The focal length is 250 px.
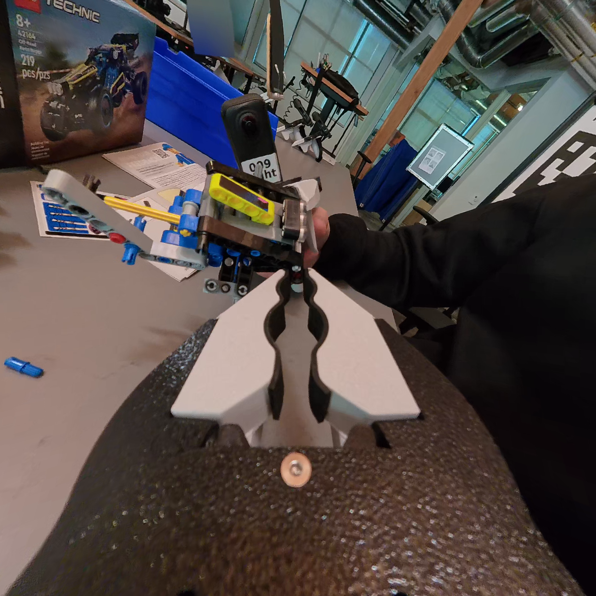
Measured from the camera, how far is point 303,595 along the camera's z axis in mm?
36

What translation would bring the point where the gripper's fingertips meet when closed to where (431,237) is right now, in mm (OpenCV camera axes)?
(207, -79, 235)

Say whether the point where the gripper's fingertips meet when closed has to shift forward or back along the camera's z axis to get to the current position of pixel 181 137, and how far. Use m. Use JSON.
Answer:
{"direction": "forward", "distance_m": 0.317}

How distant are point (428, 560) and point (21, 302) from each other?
9.05 inches

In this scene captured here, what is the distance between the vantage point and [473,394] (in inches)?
10.80

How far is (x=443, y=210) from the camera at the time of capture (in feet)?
11.996

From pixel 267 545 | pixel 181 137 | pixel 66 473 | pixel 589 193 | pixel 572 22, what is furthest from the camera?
pixel 572 22

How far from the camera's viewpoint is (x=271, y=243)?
0.412 feet

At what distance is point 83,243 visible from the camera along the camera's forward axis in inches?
8.21

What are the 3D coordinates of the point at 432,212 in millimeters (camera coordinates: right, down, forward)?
(1990, -1272, 3706)

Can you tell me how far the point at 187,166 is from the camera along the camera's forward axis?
0.386 m

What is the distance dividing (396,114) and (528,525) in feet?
13.992

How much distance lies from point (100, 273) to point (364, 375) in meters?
0.219

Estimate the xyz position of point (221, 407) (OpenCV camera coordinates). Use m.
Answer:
(-0.020, 0.029, 0.065)

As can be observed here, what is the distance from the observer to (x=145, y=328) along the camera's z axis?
0.606 ft

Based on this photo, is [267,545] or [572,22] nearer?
[267,545]

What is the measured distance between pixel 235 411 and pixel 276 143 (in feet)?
3.879

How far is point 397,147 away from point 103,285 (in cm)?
281.6

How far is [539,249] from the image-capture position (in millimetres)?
291

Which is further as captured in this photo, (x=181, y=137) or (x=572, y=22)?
(x=572, y=22)

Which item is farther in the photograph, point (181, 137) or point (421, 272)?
point (181, 137)

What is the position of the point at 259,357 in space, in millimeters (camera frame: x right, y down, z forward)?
(-12, 19, 80)

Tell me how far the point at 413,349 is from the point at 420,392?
17 mm

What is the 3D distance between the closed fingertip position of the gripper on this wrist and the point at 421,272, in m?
0.305

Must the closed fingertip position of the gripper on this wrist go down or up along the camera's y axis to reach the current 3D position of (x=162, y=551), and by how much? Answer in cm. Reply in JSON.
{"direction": "down", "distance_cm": 5.5}

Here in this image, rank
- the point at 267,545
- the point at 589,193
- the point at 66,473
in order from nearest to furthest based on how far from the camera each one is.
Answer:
the point at 267,545 < the point at 66,473 < the point at 589,193

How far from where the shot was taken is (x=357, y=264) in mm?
375
